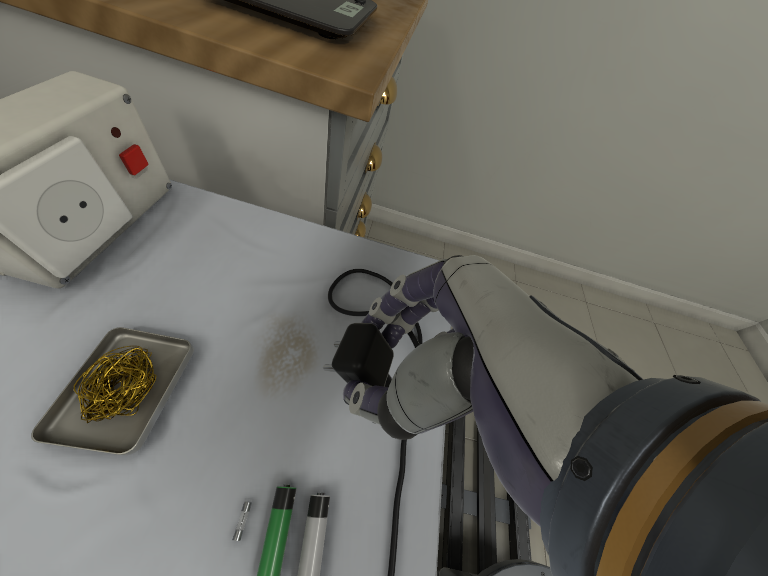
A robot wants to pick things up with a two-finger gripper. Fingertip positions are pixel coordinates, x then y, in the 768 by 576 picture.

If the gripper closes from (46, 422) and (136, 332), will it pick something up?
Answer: No

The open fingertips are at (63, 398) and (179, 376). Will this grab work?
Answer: Yes

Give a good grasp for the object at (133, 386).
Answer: [[77, 437], [164, 345]]

